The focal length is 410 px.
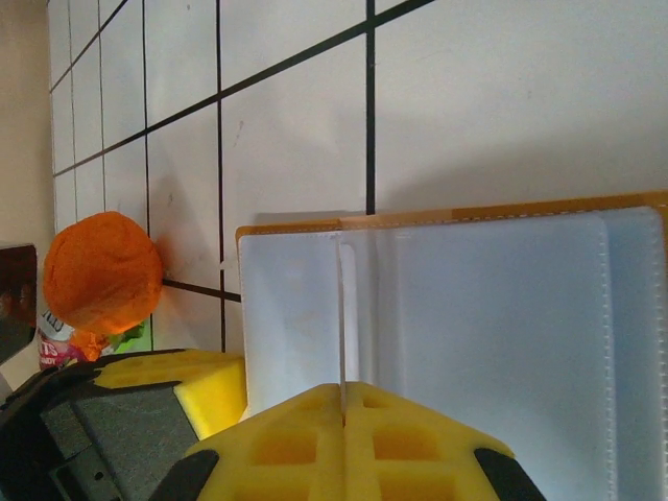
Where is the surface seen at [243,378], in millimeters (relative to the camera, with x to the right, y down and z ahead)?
(-40, 55, 182)

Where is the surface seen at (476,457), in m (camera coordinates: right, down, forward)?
(0.021, 0.030, 0.061)

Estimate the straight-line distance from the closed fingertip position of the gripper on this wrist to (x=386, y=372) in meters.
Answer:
0.03

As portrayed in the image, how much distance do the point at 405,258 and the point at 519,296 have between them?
3.3 cm

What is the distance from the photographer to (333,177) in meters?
0.15

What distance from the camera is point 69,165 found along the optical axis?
0.44 metres

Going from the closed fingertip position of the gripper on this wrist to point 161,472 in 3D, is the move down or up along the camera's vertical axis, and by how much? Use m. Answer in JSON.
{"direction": "down", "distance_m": 0.049}

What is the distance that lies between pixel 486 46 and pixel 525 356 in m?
0.08

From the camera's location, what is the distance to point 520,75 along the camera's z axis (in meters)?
0.10

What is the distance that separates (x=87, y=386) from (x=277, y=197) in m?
0.11

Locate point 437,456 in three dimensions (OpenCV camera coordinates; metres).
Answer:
(0.016, 0.032, 0.064)

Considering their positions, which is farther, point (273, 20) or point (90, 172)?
point (90, 172)

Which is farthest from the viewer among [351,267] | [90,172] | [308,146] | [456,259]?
[90,172]

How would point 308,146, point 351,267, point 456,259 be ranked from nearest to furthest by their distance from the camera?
point 456,259
point 351,267
point 308,146

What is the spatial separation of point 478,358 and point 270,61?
144 mm

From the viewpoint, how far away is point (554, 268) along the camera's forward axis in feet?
0.30

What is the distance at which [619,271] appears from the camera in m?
0.08

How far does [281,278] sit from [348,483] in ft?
0.34

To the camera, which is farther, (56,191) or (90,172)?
(56,191)

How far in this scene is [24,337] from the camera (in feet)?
0.56

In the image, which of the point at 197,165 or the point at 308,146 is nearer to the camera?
the point at 308,146

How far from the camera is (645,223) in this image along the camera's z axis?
8.0 centimetres

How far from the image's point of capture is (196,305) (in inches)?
9.17

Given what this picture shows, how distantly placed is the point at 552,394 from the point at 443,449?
0.136 feet

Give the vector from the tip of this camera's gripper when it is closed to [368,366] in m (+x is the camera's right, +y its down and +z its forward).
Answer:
(0.009, 0.000, 0.035)

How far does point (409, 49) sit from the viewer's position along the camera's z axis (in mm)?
124

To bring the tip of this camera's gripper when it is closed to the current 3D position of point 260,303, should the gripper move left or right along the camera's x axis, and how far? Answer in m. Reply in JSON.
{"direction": "left", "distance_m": 0.031}
